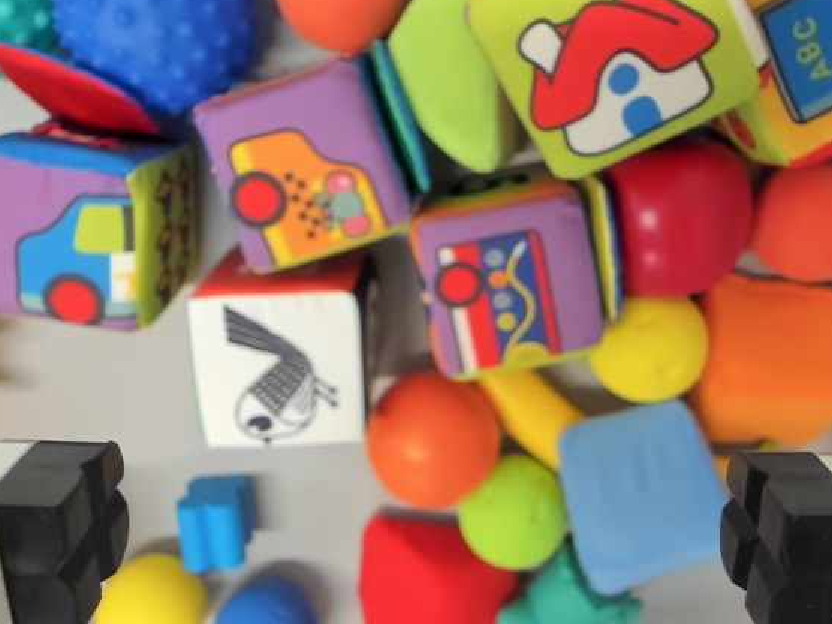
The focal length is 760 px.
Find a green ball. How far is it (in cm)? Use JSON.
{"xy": [514, 512], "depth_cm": 40.1}
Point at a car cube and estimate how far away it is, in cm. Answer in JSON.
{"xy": [80, 243], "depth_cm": 33.4}
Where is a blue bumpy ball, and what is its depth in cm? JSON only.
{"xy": [154, 3], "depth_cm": 30.7}
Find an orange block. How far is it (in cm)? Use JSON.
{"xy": [780, 353], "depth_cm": 39.2}
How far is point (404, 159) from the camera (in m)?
0.343
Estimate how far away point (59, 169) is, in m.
0.326
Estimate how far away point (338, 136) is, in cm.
32.1
